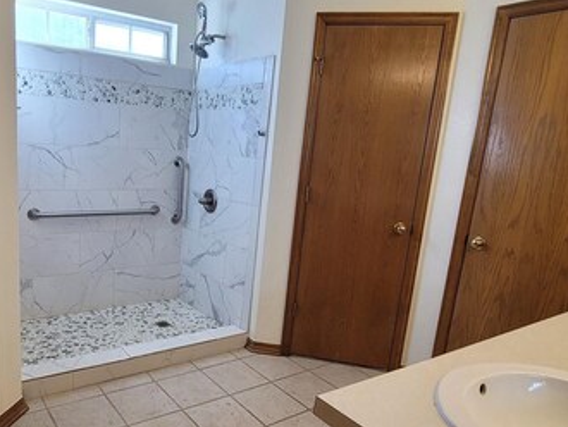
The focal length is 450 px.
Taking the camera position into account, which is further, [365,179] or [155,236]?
[155,236]

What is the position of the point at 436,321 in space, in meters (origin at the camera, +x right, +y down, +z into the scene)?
(0.80, 0.61, 2.70)

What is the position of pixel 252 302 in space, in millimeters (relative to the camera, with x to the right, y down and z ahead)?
(-229, 575, 2876)

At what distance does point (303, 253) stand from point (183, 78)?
5.32 ft

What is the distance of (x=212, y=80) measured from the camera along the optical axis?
3.18 m

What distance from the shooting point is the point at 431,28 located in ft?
8.50

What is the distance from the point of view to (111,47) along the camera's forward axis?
118 inches

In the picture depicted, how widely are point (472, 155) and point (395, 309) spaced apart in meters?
0.94

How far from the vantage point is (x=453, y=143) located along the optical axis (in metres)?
2.62

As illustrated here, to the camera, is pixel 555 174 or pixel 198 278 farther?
pixel 198 278

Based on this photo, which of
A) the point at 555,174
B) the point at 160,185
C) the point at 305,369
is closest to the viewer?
the point at 555,174

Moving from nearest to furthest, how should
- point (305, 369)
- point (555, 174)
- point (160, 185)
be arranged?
point (555, 174) < point (305, 369) < point (160, 185)

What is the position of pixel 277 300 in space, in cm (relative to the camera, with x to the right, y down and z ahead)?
(-7, 55, 284)

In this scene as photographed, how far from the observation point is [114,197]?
10.2 feet

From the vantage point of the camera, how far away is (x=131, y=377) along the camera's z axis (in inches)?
91.8

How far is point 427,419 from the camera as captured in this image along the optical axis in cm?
85

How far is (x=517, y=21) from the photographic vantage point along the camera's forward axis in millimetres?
2403

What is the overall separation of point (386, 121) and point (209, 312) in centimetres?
180

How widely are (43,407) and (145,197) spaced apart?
5.62ft

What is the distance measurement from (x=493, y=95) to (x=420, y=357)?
4.78 ft

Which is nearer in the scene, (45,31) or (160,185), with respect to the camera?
(45,31)

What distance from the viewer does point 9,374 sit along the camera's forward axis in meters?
1.76

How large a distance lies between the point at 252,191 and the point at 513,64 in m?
1.44
